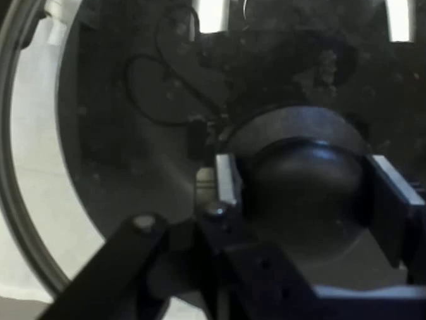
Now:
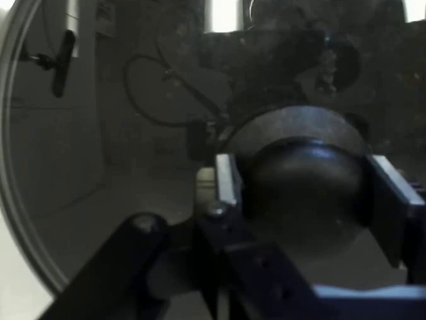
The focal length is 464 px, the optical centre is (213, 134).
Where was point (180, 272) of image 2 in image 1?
on the gripper
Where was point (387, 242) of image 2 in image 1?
on the gripper
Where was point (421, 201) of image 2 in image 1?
on the gripper
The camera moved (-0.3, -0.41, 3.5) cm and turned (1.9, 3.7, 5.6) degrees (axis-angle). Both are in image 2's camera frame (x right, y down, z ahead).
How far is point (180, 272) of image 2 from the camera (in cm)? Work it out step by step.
In image 1: it moves with the camera, so can't triangulate
Depth ~ 11.8 cm
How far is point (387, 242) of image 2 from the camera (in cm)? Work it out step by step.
In image 1: it moves with the camera, so can't triangulate
Depth ~ 14.5 cm
